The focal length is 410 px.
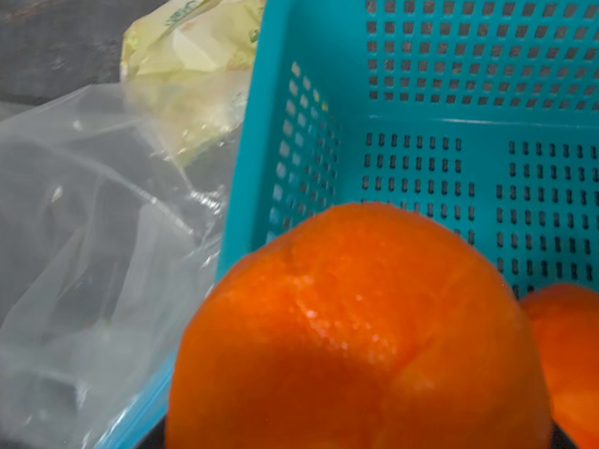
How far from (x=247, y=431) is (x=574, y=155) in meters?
0.274

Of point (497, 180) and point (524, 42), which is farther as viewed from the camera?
point (497, 180)

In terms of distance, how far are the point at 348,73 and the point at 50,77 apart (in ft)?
0.815

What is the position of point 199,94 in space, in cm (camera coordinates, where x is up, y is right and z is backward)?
(7.8, -6.1, -26.9)

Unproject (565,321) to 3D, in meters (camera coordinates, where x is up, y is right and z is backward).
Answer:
(-0.043, 0.126, -0.183)

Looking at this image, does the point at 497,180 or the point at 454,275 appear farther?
the point at 497,180

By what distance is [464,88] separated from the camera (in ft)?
0.801

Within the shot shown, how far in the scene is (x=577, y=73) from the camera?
0.215m

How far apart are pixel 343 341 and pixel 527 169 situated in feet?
0.810

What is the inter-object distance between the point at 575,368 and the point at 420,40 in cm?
17.3

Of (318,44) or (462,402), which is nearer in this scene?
(462,402)

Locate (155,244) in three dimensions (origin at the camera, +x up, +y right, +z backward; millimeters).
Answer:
(-9, -86, -280)

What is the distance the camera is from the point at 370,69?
24.4 cm

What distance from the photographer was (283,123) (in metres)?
0.200

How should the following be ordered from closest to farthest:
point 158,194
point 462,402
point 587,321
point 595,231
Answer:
point 462,402, point 587,321, point 595,231, point 158,194

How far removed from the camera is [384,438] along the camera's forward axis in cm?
6.0

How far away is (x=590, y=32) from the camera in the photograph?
189mm

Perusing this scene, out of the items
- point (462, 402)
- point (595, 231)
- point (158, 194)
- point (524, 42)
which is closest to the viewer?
point (462, 402)

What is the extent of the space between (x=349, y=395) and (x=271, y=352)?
0.043ft

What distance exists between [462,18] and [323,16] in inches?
2.98

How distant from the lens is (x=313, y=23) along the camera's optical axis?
0.213 m

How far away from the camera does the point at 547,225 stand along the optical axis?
245 mm

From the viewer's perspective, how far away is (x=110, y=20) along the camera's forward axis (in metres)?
0.354
